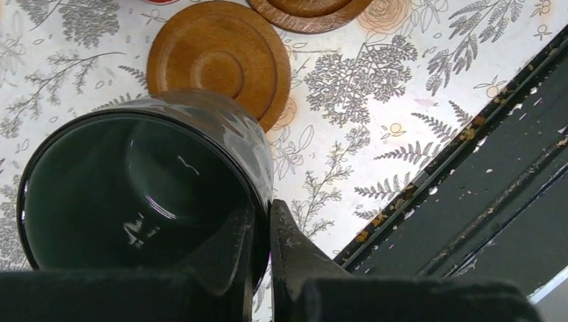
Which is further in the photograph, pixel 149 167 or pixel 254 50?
pixel 254 50

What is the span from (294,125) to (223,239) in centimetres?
20.3

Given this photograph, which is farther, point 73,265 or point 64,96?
point 64,96

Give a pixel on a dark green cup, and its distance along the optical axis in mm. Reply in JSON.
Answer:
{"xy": [139, 183], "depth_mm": 178}

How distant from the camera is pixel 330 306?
0.107ft

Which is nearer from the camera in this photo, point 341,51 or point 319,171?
point 341,51

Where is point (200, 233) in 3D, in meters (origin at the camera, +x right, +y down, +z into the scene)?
(-0.041, 0.036, 0.184)

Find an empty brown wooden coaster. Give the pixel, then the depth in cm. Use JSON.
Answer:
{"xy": [219, 59], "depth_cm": 28.0}

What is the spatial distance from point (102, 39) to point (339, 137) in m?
0.20

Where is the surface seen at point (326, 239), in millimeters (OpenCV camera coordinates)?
(34, 64, 312)

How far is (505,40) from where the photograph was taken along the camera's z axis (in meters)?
0.27

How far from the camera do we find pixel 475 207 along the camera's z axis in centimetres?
29.9

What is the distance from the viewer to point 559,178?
288mm

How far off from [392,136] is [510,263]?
0.14 metres

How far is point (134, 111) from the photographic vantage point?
11.5cm

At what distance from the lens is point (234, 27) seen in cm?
27.2

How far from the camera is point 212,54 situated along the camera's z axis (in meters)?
0.28

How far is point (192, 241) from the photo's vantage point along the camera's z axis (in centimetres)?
17.9

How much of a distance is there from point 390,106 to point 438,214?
94mm
